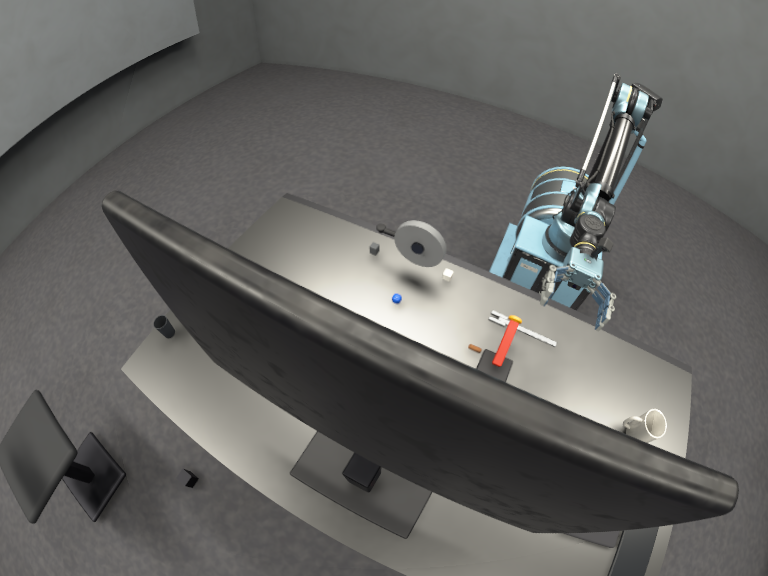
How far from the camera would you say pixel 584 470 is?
0.164 m

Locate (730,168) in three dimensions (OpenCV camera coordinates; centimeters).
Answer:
(373.0, -128.6, 239.6)

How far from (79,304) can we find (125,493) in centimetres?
141.2

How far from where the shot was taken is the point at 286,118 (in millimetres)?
3272

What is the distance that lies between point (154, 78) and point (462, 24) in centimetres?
360.6

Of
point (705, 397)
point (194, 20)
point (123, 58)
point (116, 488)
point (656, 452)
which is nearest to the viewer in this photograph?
point (656, 452)

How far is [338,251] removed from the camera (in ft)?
3.907

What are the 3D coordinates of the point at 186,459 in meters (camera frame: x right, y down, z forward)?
(-0.946, 0.821, 1.396)

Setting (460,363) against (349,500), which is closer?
(460,363)

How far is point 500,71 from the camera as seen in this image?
323.1 cm

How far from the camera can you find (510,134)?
10.422ft

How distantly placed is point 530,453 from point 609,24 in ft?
12.754

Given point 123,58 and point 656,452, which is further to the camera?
point 123,58

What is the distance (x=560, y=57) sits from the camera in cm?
277.6

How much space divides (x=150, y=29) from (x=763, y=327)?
6.603 m

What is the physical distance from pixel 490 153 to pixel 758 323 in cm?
295.9

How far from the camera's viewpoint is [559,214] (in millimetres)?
1332

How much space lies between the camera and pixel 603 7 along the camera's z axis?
2150 millimetres

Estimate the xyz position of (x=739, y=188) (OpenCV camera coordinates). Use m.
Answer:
(3.944, -1.104, 2.446)

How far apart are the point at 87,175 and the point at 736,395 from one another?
6.208 metres

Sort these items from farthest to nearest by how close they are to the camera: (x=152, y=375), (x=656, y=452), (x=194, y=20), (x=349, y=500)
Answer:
(x=194, y=20) > (x=152, y=375) > (x=349, y=500) > (x=656, y=452)

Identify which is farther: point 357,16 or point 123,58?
point 357,16

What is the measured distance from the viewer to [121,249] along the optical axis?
7.187 feet
